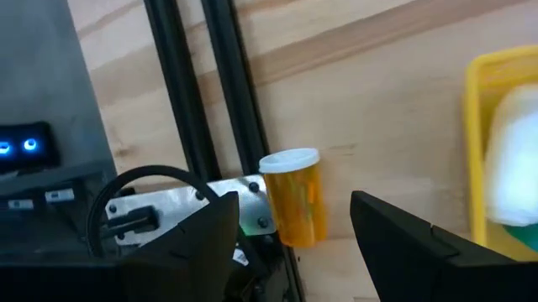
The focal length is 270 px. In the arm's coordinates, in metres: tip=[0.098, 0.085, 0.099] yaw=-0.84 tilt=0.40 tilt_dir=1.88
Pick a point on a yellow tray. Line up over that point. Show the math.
Yellow tray: at (501, 70)
Going straight down, the gripper lands at: (337, 151)
Offset right in the image ≈ 0.099 m
Offset up in the image ≈ 0.059 m
Image right, in the arm's axes = (cos(yaw), sin(yaw)) = (cos(-0.84), sin(-0.84)) = (0.667, -0.745)
Image up, in the arm's axes = (-sin(yaw), cos(yaw)) = (0.745, 0.667)
Move = offset right × image right + offset up × image up = 0.099 × (0.667, -0.745) + 0.059 × (0.745, 0.667) = (0.110, -0.034) m
Target = tip + move = (0.098, 0.085) + (0.110, -0.034) = (0.208, 0.051) m
Length of the move = √(0.110² + (-0.034)²) = 0.115 m
Lined up before moving (within 0.02 m)? 0.115 ≥ 0.02, so no
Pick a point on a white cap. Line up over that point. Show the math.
White cap: at (288, 160)
Going straight down, the gripper lands at: (337, 151)
Offset right in the image ≈ -0.028 m
Offset up in the image ≈ -0.002 m
Image right, in the arm's axes = (cos(yaw), sin(yaw)) = (cos(-0.84), sin(-0.84)) = (0.667, -0.745)
Image up, in the arm's axes = (-sin(yaw), cos(yaw)) = (0.745, 0.667)
Move = offset right × image right + offset up × image up = -0.028 × (0.667, -0.745) + (-0.002) × (0.745, 0.667) = (-0.020, 0.020) m
Target = tip + move = (0.098, 0.085) + (-0.020, 0.020) = (0.078, 0.105) m
Length of the move = √((-0.020)² + 0.020²) = 0.028 m
Lined up before moving (within 0.02 m)? 0.028 ≥ 0.02, so no
